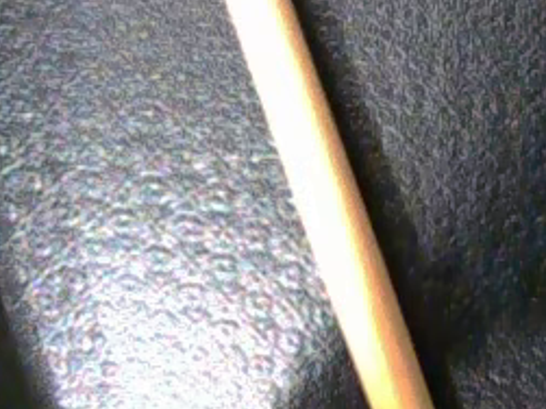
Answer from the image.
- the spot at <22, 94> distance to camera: 10.3 centimeters
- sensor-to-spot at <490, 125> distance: 8.1 centimeters
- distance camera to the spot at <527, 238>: 8.1 centimeters
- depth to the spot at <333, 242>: 8.5 centimeters
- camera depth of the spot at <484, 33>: 8.0 centimeters
